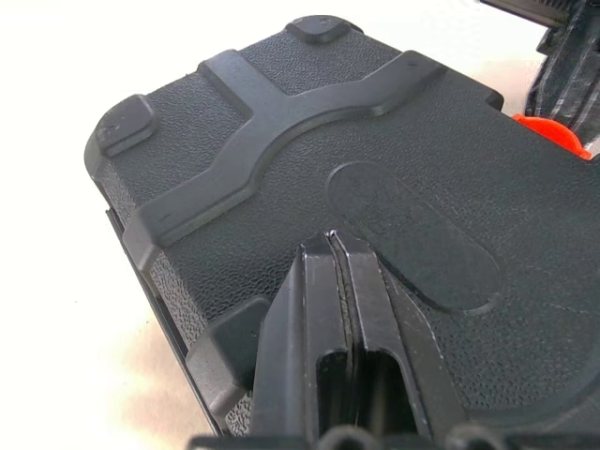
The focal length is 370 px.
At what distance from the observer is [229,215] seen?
0.119 metres

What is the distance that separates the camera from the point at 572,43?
0.132 metres

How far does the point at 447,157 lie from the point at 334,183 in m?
0.040

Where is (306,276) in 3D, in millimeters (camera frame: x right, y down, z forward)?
(1, 9, 71)

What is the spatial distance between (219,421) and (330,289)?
0.059 metres

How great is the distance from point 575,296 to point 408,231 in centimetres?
4.6

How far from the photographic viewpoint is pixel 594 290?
9.7 centimetres

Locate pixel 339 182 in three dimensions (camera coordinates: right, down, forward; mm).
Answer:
(13, -15, 122)

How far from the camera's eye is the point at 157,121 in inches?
5.80

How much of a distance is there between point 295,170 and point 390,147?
0.034 meters

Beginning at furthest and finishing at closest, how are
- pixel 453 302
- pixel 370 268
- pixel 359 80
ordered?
pixel 359 80 > pixel 453 302 > pixel 370 268

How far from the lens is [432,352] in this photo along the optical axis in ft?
0.200

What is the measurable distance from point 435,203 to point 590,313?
0.049 metres

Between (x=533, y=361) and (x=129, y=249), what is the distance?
4.96 inches

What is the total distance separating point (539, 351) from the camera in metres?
0.090

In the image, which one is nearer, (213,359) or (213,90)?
(213,359)

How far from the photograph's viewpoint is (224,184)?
0.405ft

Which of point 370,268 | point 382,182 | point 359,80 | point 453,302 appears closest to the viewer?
point 370,268

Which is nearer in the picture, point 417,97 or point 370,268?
point 370,268

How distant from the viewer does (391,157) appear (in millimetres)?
127

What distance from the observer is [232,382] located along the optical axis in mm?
91

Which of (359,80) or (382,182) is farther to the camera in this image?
(359,80)

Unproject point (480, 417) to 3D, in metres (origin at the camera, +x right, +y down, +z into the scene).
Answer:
(0.041, 0.043, 0.083)
